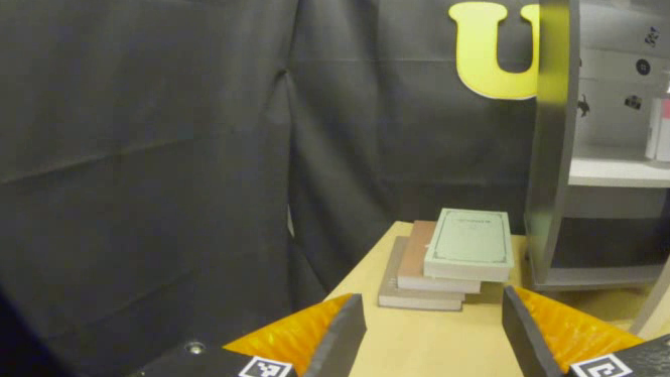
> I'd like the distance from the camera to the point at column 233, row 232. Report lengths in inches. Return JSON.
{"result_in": 36.2}
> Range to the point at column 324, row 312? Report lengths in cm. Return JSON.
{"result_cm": 14.3}
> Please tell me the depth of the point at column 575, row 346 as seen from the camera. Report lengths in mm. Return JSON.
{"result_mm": 81}
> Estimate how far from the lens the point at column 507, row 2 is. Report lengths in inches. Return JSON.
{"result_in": 26.3}
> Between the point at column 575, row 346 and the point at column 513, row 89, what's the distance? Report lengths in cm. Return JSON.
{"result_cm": 84.1}
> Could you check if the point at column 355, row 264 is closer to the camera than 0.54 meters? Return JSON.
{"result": false}
